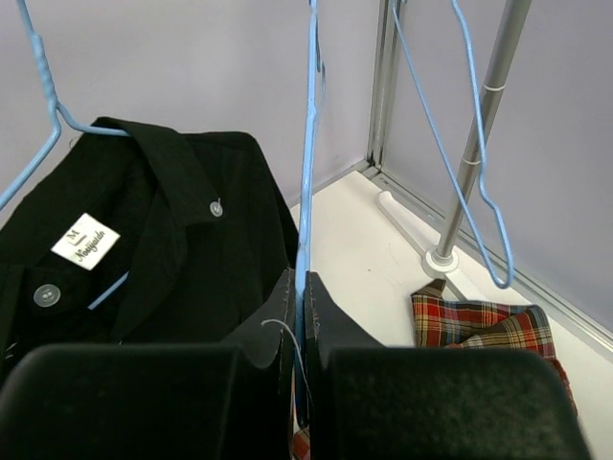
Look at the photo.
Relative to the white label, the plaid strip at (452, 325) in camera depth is farther.
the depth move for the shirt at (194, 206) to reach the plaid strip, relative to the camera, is farther
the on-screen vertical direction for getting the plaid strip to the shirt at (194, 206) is up
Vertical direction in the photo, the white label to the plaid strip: down.
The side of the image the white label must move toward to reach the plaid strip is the right.
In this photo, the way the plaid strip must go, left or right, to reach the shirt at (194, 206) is left.
